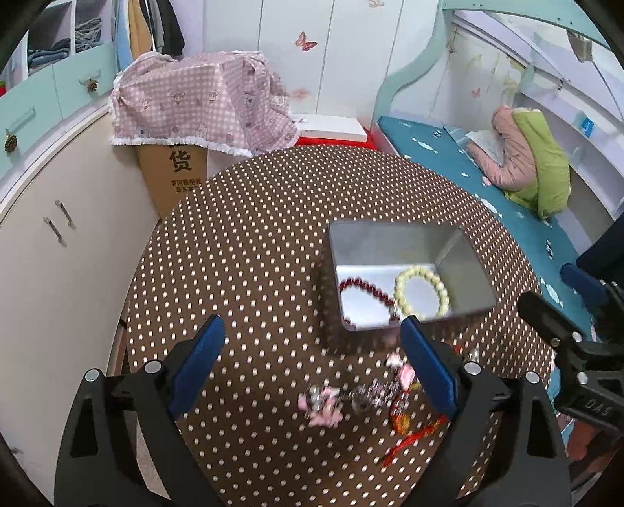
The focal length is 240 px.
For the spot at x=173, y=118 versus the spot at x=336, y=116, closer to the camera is the spot at x=173, y=118.
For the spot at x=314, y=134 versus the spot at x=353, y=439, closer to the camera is the spot at x=353, y=439.
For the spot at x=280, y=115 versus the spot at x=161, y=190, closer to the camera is the spot at x=161, y=190.
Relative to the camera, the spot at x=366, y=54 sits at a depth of 106.6 centimetres.
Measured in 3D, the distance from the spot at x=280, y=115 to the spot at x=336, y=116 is 44.5 centimetres.
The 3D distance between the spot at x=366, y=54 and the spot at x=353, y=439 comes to 165.8 centimetres.
